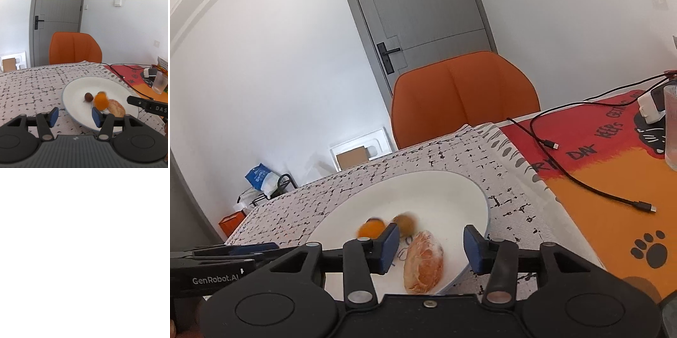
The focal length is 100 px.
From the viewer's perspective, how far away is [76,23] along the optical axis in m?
1.465

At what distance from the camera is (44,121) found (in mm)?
77

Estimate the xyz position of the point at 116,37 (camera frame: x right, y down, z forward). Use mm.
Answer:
(371, -520, 957)

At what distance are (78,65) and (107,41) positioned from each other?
818mm

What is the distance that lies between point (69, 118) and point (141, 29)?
36.44 inches

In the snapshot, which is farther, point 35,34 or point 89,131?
point 35,34

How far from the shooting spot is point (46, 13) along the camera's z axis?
3.683 feet

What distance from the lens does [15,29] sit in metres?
1.002

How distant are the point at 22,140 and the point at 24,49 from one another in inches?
64.19

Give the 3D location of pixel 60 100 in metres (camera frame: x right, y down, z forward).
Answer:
(-0.065, 0.046, 0.255)

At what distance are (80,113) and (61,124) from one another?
53mm

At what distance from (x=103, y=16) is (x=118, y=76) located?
3.340 feet

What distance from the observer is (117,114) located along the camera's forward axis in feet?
0.720

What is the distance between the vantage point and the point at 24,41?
1.189 meters

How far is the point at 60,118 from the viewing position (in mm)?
208

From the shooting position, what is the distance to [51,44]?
587 mm

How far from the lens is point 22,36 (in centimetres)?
112.6

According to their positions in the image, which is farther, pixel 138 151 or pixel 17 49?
pixel 17 49

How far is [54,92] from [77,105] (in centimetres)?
8.5

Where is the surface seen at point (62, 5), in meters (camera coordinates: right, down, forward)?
(-0.319, -1.281, 1.157)

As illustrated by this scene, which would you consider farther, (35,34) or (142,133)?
(35,34)

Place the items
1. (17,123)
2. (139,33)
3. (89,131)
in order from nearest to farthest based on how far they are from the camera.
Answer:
(17,123), (89,131), (139,33)

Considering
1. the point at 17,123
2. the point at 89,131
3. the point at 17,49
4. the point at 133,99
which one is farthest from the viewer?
the point at 17,49
